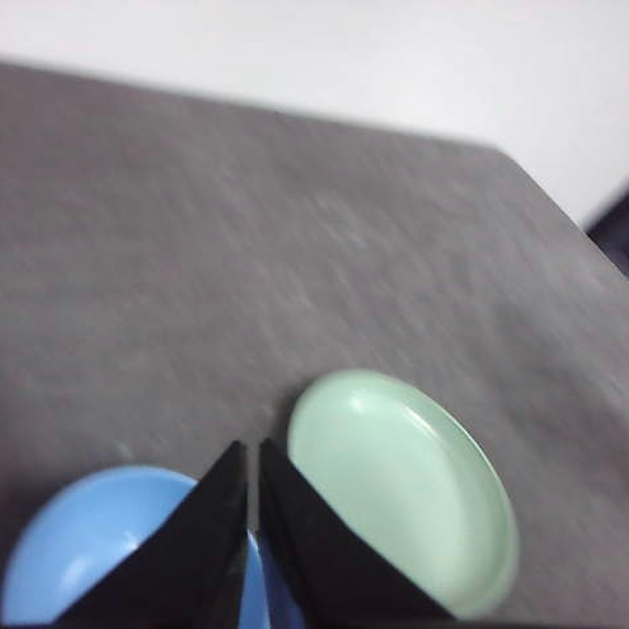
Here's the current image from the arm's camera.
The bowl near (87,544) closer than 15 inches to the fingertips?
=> Yes.
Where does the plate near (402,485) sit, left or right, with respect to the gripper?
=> Right.
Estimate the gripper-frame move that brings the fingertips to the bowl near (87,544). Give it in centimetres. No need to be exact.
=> 10 centimetres left, 17 centimetres down, 17 centimetres forward.
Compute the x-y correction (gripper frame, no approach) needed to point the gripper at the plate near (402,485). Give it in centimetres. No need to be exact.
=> 12 centimetres right, 23 centimetres down.
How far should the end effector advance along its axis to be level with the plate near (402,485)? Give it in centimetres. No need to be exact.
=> 30 centimetres.
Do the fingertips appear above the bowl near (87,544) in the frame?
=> Yes.
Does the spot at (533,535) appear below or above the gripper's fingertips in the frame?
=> Below.
